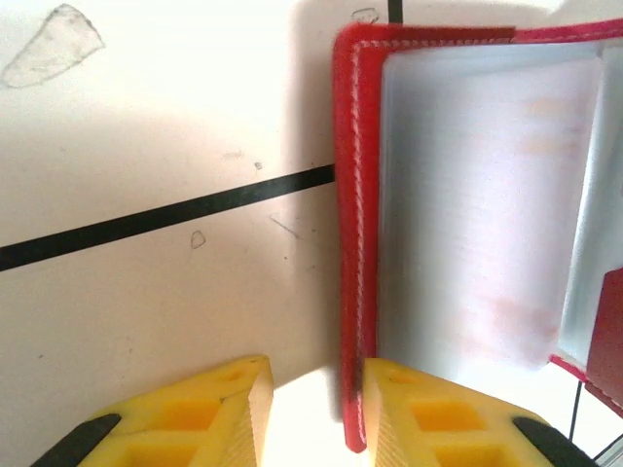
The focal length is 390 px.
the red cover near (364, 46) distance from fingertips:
7.5 cm.
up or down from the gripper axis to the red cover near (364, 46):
Up.
